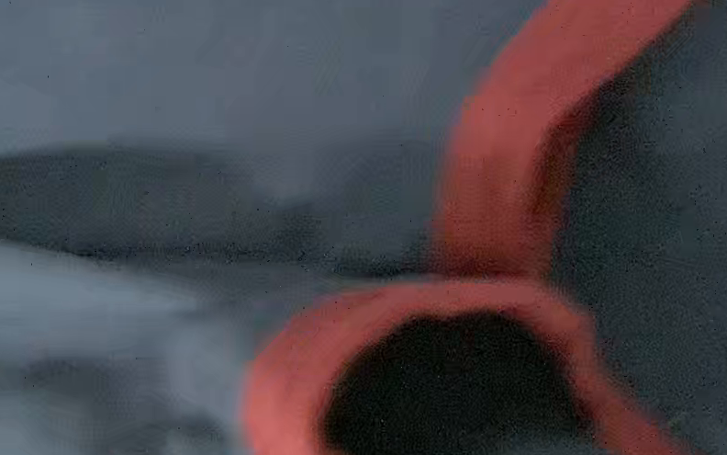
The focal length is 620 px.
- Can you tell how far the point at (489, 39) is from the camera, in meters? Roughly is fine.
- about 0.10 m
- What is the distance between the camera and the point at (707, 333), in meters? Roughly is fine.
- about 0.10 m
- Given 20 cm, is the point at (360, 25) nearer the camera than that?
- yep
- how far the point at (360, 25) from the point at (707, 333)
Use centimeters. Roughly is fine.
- about 8 cm
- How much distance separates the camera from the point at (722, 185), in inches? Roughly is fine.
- about 4 in
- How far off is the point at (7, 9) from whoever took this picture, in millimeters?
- about 135 mm
